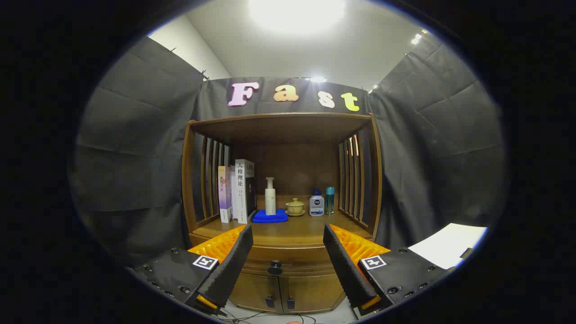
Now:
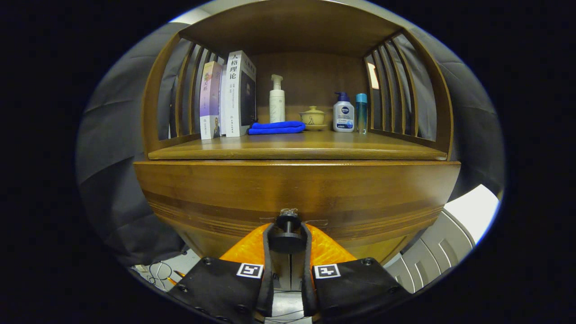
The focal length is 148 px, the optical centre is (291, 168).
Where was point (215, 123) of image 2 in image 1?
[229, 212]
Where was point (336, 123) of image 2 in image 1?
[311, 211]
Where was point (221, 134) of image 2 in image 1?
[233, 218]
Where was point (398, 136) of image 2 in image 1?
[351, 218]
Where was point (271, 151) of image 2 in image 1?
[268, 248]
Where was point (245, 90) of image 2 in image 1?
[248, 189]
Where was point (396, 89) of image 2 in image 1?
[354, 184]
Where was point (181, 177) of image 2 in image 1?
hidden
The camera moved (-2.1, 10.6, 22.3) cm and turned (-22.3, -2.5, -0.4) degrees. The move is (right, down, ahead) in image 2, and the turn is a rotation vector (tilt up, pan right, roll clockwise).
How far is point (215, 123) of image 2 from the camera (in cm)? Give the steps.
Same point in image 1: (229, 212)
Lens distortion: too large to triangulate
Depth ≈ 30.2 cm
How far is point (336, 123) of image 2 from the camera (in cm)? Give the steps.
Same point in image 1: (311, 211)
Lens distortion: too large to triangulate
Depth ≈ 37.9 cm
